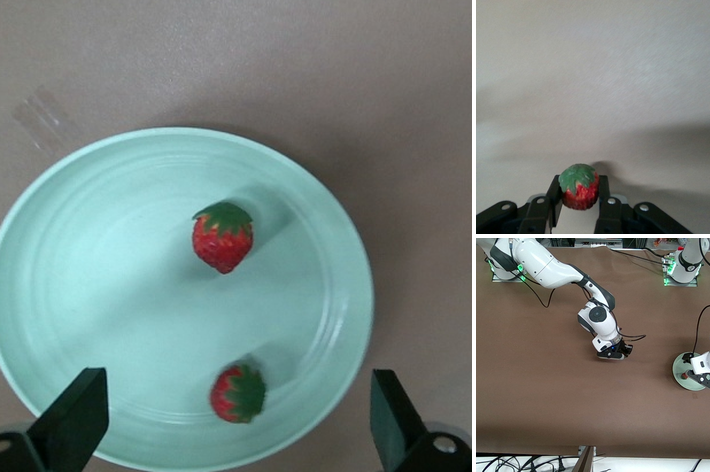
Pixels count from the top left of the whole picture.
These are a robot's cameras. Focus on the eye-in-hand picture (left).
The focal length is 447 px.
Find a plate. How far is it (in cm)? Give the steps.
Pixel: (71, 263)
Edges: (23, 194), (337, 403)
Span in the image = sqrt((337 - 23)^2 + (403 - 194)^2) = 377 px
Actual span: about 19.6 cm
Depth = focal length * actual span / span in the image = 447 * 19.6 / 377 = 23.2 cm
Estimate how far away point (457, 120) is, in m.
0.24
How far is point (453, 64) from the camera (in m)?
0.23
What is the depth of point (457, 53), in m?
0.23
